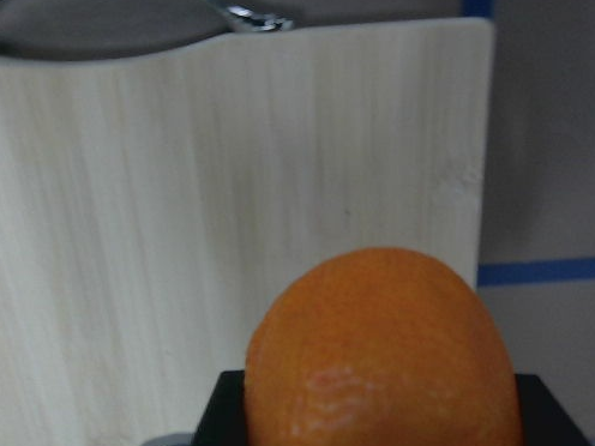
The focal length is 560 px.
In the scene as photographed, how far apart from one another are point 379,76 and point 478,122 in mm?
35

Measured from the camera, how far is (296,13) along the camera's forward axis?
6.74 inches

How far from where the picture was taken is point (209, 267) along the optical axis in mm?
196

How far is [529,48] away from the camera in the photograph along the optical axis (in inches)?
6.79

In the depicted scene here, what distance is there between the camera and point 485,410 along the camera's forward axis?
11.8cm

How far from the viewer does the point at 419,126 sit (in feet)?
0.574

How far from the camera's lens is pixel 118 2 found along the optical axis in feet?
0.564

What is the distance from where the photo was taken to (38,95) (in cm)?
17.6

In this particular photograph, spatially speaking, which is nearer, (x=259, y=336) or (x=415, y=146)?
(x=259, y=336)

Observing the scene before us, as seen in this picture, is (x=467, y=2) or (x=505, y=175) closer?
(x=467, y=2)

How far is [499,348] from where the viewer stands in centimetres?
13.3

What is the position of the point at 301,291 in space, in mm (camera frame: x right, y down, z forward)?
(1, 17, 136)

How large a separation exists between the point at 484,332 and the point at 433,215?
0.062 metres

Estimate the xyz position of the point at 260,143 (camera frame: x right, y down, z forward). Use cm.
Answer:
(-1.2, -2.6, 17.9)

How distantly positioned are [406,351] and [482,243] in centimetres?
9.5

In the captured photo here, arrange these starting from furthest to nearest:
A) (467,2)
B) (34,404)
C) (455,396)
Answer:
(34,404) > (467,2) > (455,396)

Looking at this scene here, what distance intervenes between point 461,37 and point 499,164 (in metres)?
0.048

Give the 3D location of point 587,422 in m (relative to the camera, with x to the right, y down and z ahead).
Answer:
(0.124, 0.086, 0.233)

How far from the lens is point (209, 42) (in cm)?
16.9

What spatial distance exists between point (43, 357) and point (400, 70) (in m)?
0.165

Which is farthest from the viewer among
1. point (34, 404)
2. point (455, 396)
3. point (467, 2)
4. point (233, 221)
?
point (34, 404)

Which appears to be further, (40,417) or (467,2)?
(40,417)
